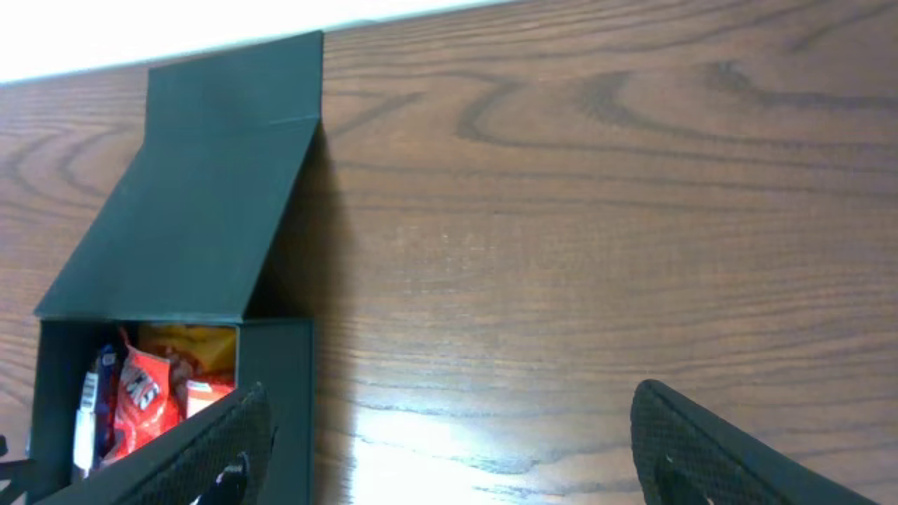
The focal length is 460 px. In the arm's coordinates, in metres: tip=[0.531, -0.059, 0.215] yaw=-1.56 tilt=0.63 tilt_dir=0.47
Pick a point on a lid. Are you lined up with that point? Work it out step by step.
Lid: at (166, 260)
Where the gripper would land if it went straight down: (549, 342)
Gap right in the picture ≈ -0.271 m
Gap up in the picture ≈ 0.057 m
Picture right, in the arm's axes = (cos(yaw), sin(yaw)) = (cos(-1.56), sin(-1.56)) = (0.011, -1.000)
Picture up, in the arm's axes = (-sin(yaw), cos(yaw)) = (1.000, 0.011)
Move = gap right × picture right + gap up × picture up = -0.271 × (0.011, -1.000) + 0.057 × (1.000, 0.011) = (0.054, 0.272) m
New position = tip + move = (0.531, -0.059) + (0.054, 0.272) = (0.585, 0.213) m
Distance to move = √(0.054² + 0.272²) = 0.277 m
Lined up (within 0.02 m)? 0.277 ≥ 0.02, so no
